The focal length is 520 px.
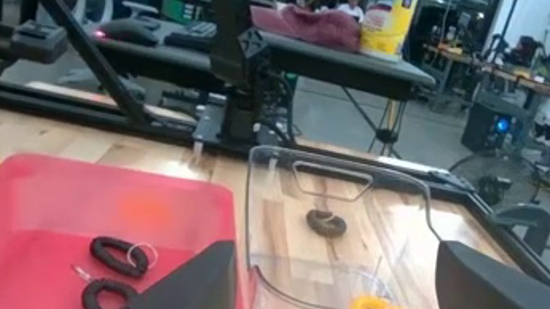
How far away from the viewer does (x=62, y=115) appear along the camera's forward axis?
75.0 centimetres

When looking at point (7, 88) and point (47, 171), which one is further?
point (7, 88)

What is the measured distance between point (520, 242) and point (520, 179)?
3448mm

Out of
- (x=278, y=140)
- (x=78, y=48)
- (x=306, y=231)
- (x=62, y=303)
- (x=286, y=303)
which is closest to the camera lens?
(x=62, y=303)

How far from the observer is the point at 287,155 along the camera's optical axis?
763 mm

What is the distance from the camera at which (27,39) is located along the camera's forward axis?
1.454 ft

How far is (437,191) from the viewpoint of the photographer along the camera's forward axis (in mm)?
808

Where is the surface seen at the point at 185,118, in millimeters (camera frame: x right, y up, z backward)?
(-140, 56, -826)

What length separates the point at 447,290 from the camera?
0.319 ft

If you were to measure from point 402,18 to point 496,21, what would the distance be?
4.321 m

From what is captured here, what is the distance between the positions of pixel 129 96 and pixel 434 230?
1.512 ft

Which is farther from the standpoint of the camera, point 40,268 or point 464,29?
point 464,29

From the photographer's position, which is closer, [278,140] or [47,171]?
[47,171]

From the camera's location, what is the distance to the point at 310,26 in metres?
1.176

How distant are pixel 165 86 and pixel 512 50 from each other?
4.596 metres

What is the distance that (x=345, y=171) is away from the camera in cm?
78.5

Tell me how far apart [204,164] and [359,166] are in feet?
0.771

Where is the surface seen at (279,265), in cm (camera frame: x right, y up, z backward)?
(0.5, -10.6, -49.4)

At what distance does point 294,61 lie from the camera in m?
1.080

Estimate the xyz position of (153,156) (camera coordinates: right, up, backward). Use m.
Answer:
(-0.160, -0.004, -0.694)

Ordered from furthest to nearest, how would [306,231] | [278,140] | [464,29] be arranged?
1. [464,29]
2. [278,140]
3. [306,231]

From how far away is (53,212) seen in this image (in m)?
0.456

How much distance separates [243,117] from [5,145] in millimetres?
308
